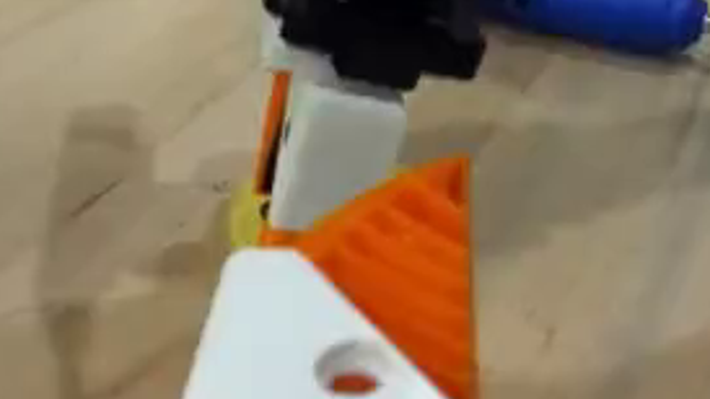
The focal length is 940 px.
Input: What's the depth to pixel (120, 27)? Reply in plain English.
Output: From the look of it, pixel (120, 27) is 0.566 m from the camera.
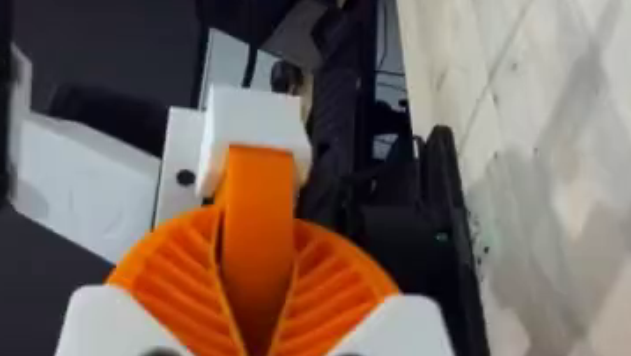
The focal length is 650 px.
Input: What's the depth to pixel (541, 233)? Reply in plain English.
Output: From the look of it, pixel (541, 233) is 0.359 m from the camera.
